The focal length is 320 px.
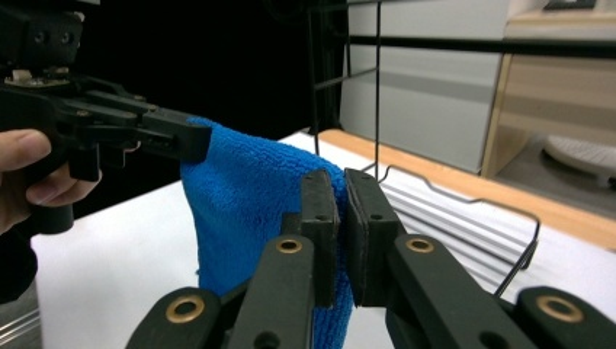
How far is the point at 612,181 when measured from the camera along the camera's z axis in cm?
139.8

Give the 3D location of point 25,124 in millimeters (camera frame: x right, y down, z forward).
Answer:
(-155, -27, 172)

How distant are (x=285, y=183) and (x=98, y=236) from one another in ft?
1.445

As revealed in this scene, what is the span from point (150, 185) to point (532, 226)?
1.515m

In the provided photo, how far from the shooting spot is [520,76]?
4.104 ft

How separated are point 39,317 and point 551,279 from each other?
53.4 cm

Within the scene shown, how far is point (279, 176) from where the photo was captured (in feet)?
0.435

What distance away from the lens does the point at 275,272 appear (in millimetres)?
60

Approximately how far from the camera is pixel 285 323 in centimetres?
4.7

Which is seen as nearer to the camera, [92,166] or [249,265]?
[249,265]

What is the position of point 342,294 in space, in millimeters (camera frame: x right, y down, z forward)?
(11, 37, 97)

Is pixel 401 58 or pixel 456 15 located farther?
pixel 401 58

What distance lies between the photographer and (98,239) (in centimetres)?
44.2

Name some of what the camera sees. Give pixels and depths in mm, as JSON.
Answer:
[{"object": "cloth", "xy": [247, 211], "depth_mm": 160}]

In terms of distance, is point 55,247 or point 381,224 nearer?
point 381,224

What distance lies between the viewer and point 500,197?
1.563 feet

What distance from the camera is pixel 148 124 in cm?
18.9

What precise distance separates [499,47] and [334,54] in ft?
2.398
